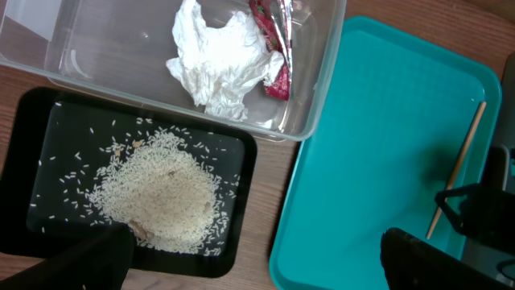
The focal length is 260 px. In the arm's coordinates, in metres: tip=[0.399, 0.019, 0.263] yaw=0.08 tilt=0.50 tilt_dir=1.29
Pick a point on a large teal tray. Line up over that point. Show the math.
Large teal tray: pixel (378, 155)
Spot straight below the gripper: (220, 171)
Gap right in the image ≈ 0.238 m
Gap up in the image ≈ 0.021 m
Image right, in the arm's axes = (cos(yaw), sin(yaw)) = (cos(0.08), sin(0.08)) = (0.997, 0.080)
Image up, in the arm's axes = (-sin(yaw), cos(yaw)) = (-0.080, 0.997)
Move = gap right × image right + gap up × image up = 0.238 × (0.997, 0.080) + 0.021 × (-0.080, 0.997) = (0.236, 0.040) m
New position = tip + move = (0.399, 0.019) + (0.236, 0.040) = (0.635, 0.059) m
Distance to move = √(0.236² + 0.040²) = 0.239 m
Already lined up (within 0.02 m)? 0.239 ≥ 0.02, so no
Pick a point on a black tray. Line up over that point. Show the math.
Black tray: pixel (43, 139)
Spot straight below the gripper: (220, 171)
Gap right in the image ≈ -0.217 m
Gap up in the image ≈ 0.041 m
Image right, in the arm's axes = (cos(yaw), sin(yaw)) = (cos(0.08), sin(0.08)) = (0.997, 0.080)
Image up, in the arm's axes = (-sin(yaw), cos(yaw)) = (-0.080, 0.997)
Move = gap right × image right + gap up × image up = -0.217 × (0.997, 0.080) + 0.041 × (-0.080, 0.997) = (-0.220, 0.024) m
New position = tip + move = (0.399, 0.019) + (-0.220, 0.024) = (0.179, 0.043) m
Distance to move = √((-0.220)² + 0.024²) = 0.221 m
Already lined up (within 0.02 m)? 0.221 ≥ 0.02, so no
